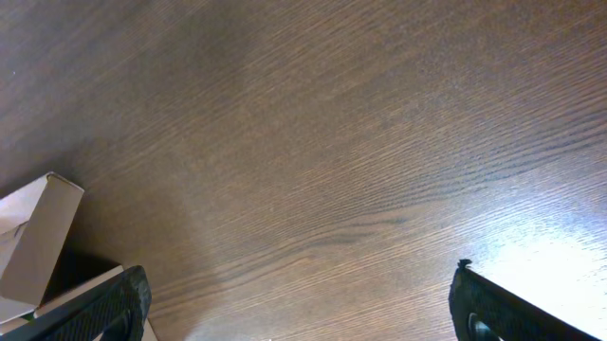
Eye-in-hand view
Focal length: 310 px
(1) What's the camera's distance to the box at (39, 207)?
Solution: Depth: 309 millimetres.
(2) Estimate how far the box at (39, 207) sits to the left or right of the gripper tips.
Solution: Estimate: 266 millimetres left.
